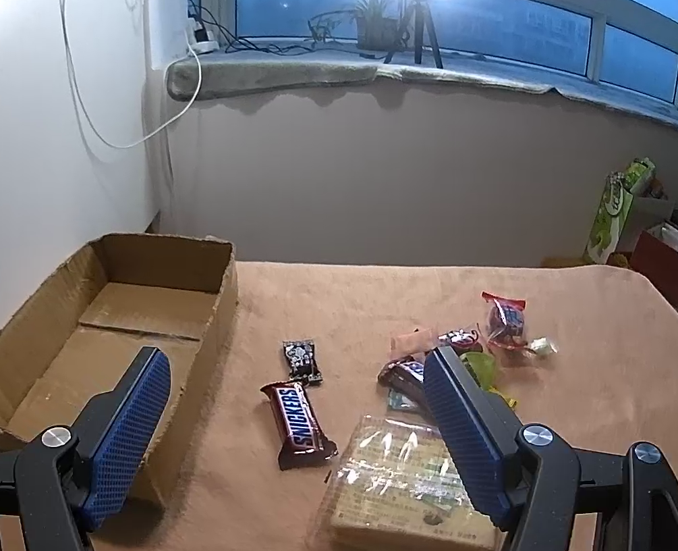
point [554, 50] vs point [14, 85] depth delta: 1095 mm
d(point [529, 151], point [14, 85]): 970 mm
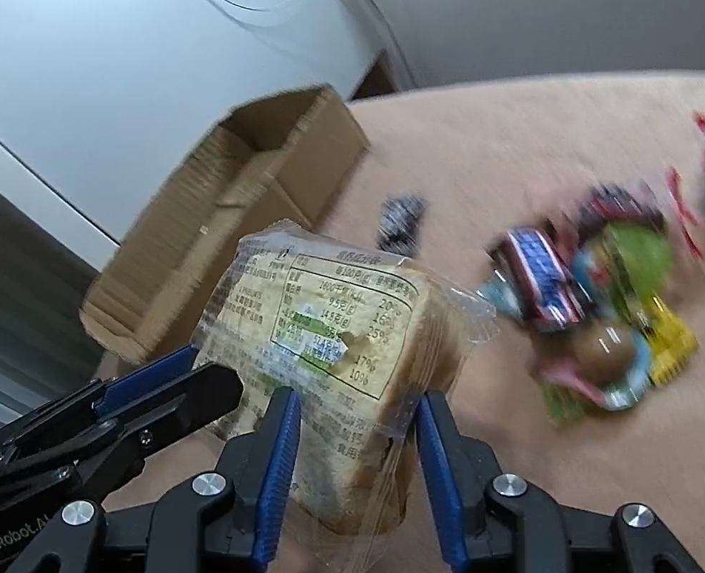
point [244, 74] vs point [64, 90] depth delta: 188 mm
d(point [64, 90], point [244, 74]): 261 mm
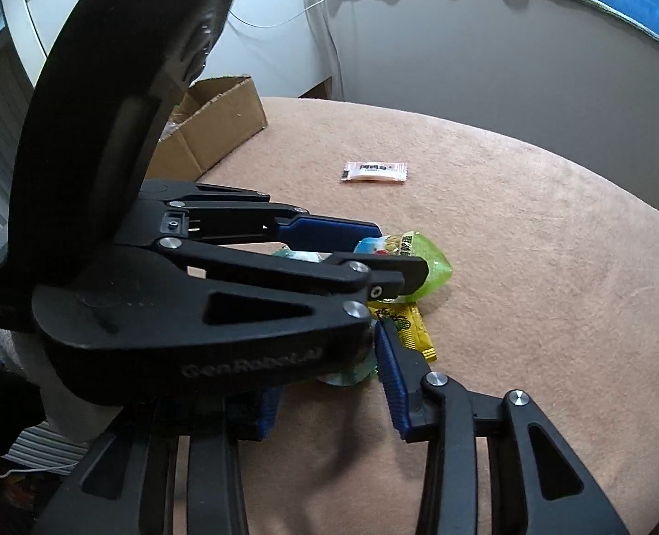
point [322, 38] vs point [400, 29] depth delta: 105 mm
d(point [108, 353], point [421, 460]): 125 mm
